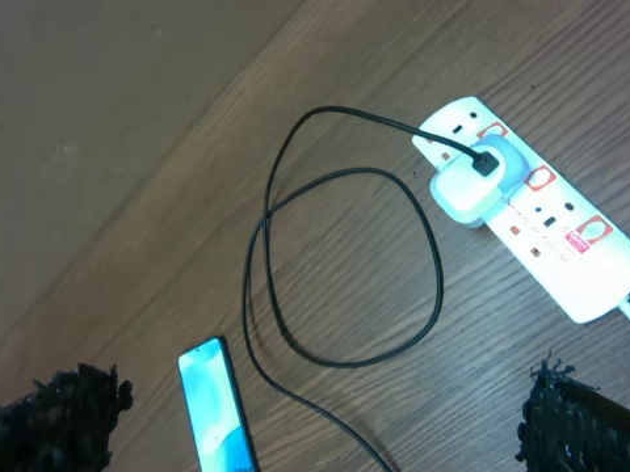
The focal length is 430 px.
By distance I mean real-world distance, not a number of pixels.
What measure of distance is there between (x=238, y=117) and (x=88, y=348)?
0.403 metres

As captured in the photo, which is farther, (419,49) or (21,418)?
(419,49)

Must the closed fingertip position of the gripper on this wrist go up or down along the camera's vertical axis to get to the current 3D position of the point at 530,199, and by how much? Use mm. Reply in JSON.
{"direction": "up", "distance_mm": 62}

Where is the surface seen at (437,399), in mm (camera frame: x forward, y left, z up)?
(360, -105, -139)

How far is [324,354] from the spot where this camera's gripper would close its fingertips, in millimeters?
339

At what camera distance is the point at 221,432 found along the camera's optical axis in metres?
0.467

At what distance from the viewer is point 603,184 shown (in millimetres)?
320

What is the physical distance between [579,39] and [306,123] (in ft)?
0.890

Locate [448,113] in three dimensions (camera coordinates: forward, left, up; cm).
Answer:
(37.0, -11.8, 10.8)

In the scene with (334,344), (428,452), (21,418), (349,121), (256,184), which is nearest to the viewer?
(21,418)

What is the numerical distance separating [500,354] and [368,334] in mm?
118

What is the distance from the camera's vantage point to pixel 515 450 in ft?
1.060

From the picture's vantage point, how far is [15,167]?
52.1 cm

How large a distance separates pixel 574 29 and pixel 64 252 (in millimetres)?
719

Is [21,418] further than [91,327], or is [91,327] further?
[91,327]

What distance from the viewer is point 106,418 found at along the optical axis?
0.092 metres

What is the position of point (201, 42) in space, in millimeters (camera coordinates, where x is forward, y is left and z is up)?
(500, 133, 227)

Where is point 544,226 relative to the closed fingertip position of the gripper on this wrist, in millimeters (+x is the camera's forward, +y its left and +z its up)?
(220, -171, 42)

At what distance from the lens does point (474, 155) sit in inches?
11.93

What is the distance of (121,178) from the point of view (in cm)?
60.8

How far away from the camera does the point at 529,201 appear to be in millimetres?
322

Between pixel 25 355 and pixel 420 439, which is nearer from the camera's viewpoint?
pixel 420 439

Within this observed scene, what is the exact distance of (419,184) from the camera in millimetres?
400

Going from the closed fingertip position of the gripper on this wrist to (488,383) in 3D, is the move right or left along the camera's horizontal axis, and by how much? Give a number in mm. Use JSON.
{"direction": "right", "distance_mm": 139}

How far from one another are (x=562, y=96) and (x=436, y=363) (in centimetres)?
24.9

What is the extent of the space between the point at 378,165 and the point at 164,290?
327mm

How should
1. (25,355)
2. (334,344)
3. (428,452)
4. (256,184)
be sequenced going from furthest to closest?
(25,355) → (256,184) → (334,344) → (428,452)
